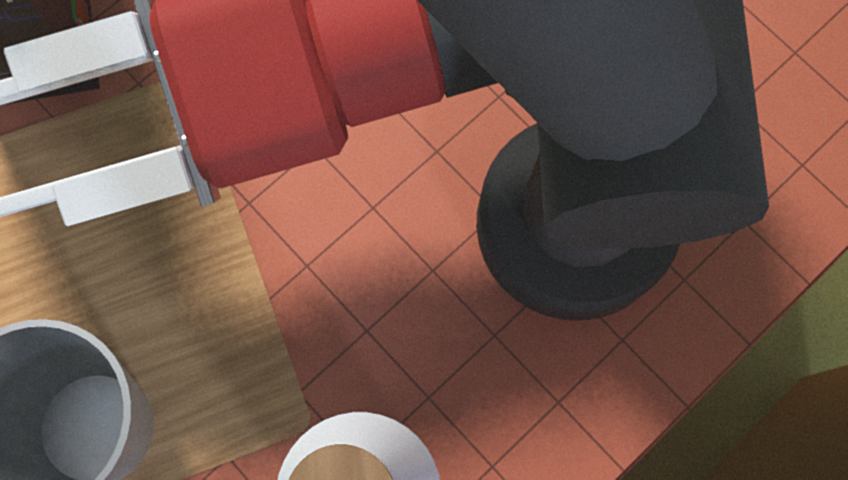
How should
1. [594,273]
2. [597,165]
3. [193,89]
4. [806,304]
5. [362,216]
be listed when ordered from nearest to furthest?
[597,165]
[193,89]
[594,273]
[362,216]
[806,304]

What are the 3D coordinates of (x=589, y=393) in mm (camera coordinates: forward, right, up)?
(496, 85, -79)

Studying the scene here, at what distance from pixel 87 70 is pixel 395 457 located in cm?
19.7

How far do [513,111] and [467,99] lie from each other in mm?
26

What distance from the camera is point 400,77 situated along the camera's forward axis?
37.6 cm

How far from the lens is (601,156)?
317mm

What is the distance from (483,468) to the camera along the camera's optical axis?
0.49 meters

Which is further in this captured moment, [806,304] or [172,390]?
[806,304]

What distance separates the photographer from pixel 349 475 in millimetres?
260

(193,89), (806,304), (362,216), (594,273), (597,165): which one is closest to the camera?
(597,165)

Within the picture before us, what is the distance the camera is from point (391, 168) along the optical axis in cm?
52.4

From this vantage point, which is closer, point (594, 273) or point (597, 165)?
point (597, 165)

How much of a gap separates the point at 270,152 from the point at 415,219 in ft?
0.49

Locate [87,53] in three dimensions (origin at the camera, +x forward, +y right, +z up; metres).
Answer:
(0.382, -0.133, 0.074)

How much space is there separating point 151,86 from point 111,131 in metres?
0.03

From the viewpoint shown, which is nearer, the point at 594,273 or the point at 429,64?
the point at 429,64

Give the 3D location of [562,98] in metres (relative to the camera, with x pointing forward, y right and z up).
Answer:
(0.265, 0.038, 0.039)

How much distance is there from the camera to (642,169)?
31.3 centimetres

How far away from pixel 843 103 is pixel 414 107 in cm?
27.6

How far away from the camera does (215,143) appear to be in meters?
0.38

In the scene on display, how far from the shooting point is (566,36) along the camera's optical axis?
0.754 ft

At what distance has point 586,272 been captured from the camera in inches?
18.72

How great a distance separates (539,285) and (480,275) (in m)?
0.05
